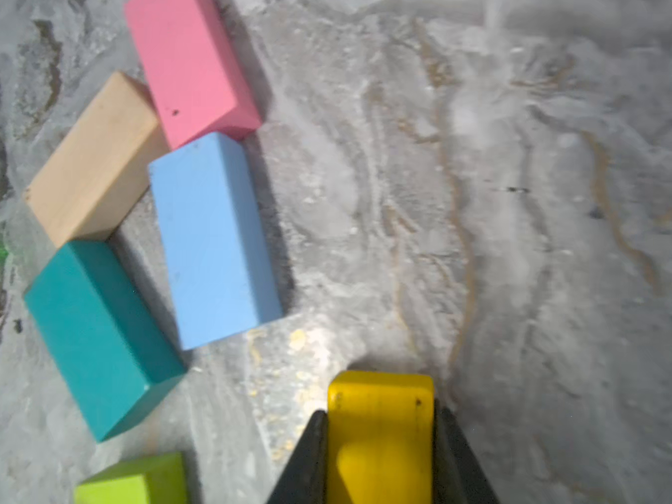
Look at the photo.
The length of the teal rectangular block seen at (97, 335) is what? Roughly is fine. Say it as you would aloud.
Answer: six centimetres
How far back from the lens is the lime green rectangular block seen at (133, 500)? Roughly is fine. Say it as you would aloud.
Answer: ten centimetres
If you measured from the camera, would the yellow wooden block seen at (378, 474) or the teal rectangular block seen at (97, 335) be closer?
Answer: the yellow wooden block
